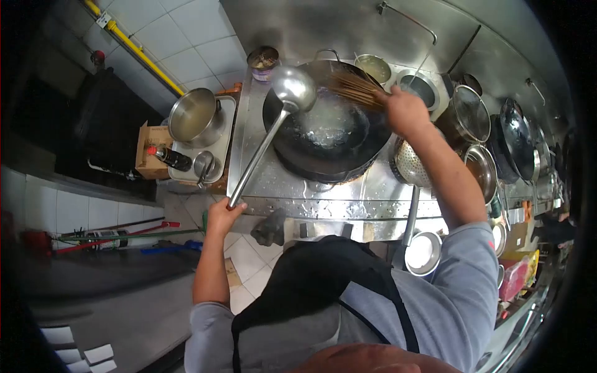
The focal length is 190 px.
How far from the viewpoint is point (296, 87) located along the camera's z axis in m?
0.408

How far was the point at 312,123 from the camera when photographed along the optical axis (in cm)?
68.7

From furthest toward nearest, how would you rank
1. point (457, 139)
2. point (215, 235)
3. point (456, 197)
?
point (457, 139) → point (215, 235) → point (456, 197)

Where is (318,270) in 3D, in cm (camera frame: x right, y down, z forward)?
(5.2, 17.0, 31.6)

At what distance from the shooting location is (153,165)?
2.839ft

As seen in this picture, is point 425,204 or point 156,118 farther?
point 156,118

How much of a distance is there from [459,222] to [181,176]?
1058mm

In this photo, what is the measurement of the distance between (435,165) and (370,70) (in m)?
0.614

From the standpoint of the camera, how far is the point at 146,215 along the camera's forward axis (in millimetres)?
1326

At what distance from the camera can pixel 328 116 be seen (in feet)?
2.248

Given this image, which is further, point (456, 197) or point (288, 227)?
point (288, 227)

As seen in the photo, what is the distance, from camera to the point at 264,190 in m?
0.751

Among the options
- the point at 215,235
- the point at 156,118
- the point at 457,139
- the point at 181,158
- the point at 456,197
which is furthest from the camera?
the point at 156,118

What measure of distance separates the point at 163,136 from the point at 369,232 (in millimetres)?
1138

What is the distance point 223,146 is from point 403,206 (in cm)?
83.7

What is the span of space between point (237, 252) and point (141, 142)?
1.084 meters

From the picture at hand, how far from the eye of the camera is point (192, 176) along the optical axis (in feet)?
2.788

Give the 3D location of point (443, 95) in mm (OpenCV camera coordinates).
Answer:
(788, -422, 673)

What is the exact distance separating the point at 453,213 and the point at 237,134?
799 mm

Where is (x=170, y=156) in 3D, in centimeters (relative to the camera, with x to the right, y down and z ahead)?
(-51.6, -8.9, 70.0)

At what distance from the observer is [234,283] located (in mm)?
1371

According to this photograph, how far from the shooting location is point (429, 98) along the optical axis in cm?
72.1

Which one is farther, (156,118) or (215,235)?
(156,118)
